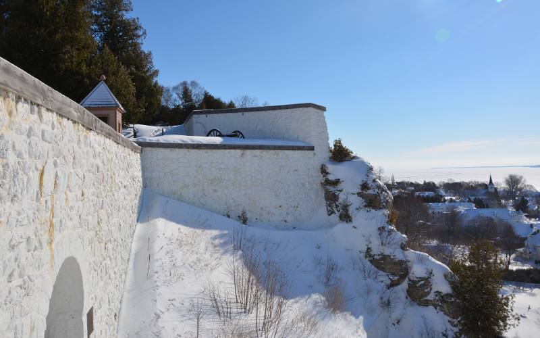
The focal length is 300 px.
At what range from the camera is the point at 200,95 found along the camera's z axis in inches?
1128

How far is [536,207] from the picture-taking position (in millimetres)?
66438

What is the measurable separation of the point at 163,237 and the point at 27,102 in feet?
17.2

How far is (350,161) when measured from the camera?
42.7ft

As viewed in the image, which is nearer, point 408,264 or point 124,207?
point 124,207

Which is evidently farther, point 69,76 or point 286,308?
point 69,76

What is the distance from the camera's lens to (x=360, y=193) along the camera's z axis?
12047 mm

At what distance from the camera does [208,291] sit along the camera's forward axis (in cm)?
627

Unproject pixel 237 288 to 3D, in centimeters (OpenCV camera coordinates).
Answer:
(-72, 263, 666)

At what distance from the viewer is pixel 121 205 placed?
597cm

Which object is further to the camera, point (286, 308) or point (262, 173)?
point (262, 173)

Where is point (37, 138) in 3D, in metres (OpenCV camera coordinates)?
(-2.05, -0.26, 2.67)

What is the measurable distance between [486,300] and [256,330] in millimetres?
8832

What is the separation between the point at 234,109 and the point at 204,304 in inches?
385

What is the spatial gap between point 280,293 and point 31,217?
6.10m

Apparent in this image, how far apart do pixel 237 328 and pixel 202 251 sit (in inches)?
95.2

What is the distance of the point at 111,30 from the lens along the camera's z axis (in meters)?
16.8

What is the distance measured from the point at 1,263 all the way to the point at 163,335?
134 inches

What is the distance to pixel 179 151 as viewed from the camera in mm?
9883

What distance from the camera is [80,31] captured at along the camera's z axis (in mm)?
11594

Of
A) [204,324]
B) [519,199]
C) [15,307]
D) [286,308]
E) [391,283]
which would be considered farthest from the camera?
[519,199]

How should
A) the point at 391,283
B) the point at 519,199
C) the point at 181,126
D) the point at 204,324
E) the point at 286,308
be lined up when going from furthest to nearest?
1. the point at 519,199
2. the point at 181,126
3. the point at 391,283
4. the point at 286,308
5. the point at 204,324

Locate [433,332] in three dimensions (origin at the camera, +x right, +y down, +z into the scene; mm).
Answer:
(5139, 5160, 9555)
